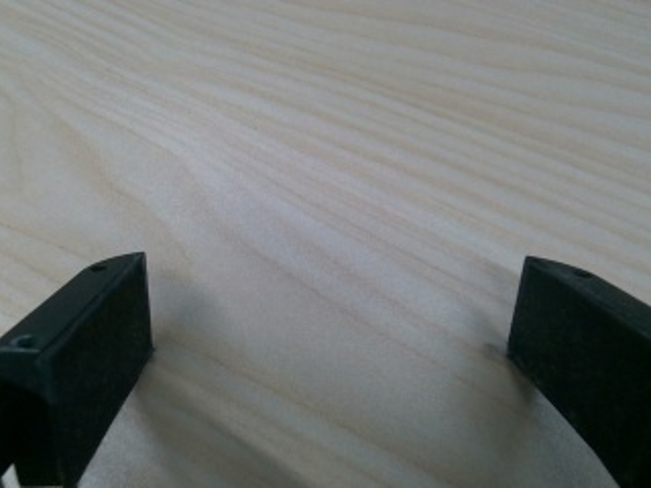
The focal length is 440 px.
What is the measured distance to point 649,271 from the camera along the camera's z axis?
4.59 inches

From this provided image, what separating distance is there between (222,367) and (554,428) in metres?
0.071

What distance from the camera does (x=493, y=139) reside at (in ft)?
0.443

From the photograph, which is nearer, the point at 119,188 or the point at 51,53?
the point at 119,188

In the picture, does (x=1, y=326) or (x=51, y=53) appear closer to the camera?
(x=1, y=326)

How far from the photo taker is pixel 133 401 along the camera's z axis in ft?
0.297

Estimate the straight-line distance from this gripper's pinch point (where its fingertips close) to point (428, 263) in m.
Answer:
0.027

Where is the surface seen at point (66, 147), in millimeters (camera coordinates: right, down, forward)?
(-76, -28, 122)

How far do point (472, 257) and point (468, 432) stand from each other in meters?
0.042

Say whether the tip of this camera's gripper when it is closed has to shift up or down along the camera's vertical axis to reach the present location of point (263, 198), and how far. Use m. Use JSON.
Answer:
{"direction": "up", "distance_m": 0.019}

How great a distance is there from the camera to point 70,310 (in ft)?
0.198

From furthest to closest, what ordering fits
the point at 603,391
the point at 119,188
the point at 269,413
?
the point at 119,188
the point at 269,413
the point at 603,391

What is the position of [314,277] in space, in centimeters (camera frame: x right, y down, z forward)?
(-0.3, 0.8, 10.9)

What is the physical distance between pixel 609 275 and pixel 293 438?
87mm

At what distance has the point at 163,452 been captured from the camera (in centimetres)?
8.7

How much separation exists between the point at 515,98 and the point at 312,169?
7.1cm

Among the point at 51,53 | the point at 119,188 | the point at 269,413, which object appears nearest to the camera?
the point at 269,413

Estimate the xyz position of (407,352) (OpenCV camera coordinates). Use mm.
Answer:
(18, 24, 101)

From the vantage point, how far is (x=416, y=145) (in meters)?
0.132

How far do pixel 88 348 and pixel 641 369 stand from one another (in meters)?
0.077

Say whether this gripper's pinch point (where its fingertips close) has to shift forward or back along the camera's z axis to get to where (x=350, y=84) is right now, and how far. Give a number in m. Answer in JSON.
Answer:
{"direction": "forward", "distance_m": 0.030}

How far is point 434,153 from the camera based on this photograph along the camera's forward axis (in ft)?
0.429

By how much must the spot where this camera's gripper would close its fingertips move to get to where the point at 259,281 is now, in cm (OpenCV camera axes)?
(-1.5, 0.3, -0.6)

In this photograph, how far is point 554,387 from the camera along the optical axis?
80mm

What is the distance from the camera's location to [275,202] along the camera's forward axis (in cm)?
11.8

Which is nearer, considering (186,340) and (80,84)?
(186,340)
